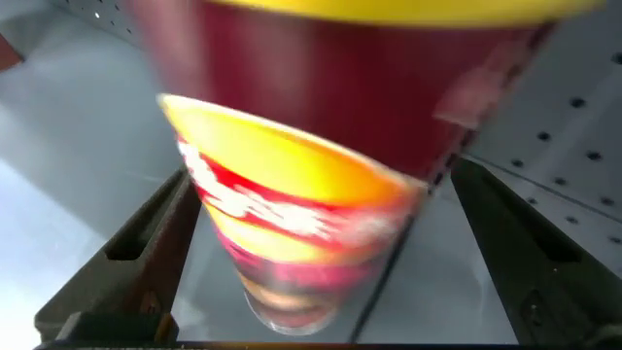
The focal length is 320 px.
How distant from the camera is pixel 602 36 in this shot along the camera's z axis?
0.482ft

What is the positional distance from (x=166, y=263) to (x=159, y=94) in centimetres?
26.9

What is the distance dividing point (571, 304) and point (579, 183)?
7.80 inches

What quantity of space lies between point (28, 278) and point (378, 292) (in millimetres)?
239

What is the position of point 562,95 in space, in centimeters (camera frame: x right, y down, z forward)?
(14.4, -4.5, 17.5)

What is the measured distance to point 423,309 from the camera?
22.7 cm

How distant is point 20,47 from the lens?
34.4 centimetres

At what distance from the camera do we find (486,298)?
23.4 cm

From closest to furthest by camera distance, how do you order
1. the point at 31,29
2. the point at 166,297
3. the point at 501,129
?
the point at 166,297 < the point at 501,129 < the point at 31,29

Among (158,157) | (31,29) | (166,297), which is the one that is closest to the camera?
(166,297)

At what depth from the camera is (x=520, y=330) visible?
0.083 m

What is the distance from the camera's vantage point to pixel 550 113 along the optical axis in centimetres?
18.6

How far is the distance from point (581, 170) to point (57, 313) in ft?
0.898

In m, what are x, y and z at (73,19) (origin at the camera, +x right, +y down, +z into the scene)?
(-0.277, -0.187, 0.377)

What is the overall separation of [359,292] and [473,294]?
8.7 cm

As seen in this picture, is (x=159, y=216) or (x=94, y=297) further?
(x=159, y=216)

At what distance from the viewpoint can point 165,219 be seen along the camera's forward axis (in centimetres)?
8.5

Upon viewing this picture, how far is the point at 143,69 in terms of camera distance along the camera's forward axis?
0.331 meters

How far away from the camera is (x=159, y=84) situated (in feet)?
1.047

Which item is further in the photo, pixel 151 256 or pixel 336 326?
pixel 336 326

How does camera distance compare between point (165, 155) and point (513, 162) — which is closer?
point (513, 162)

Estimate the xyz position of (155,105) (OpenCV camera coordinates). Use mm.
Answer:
(-143, -67, 302)

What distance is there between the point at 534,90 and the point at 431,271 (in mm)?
143
